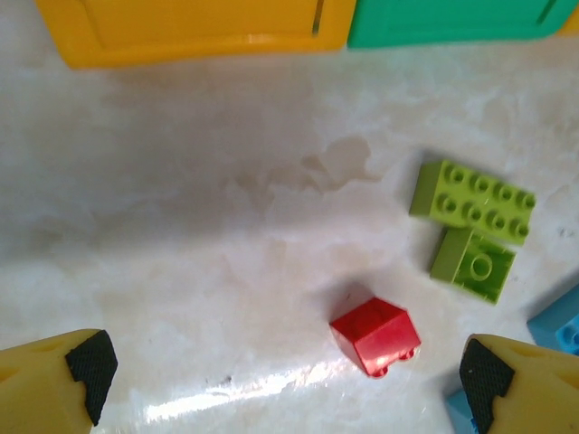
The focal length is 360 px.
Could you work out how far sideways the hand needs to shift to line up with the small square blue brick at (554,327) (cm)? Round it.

right: 16 centimeters

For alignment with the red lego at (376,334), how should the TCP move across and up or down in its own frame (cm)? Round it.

right: 4 centimeters / down: 5 centimeters

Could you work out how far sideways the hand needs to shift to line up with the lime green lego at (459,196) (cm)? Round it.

right: 9 centimeters

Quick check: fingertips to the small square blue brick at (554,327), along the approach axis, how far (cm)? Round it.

9 centimeters

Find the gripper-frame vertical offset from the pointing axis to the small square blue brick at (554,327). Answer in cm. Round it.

down: 8 centimeters

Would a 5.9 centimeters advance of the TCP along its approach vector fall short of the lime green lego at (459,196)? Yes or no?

yes

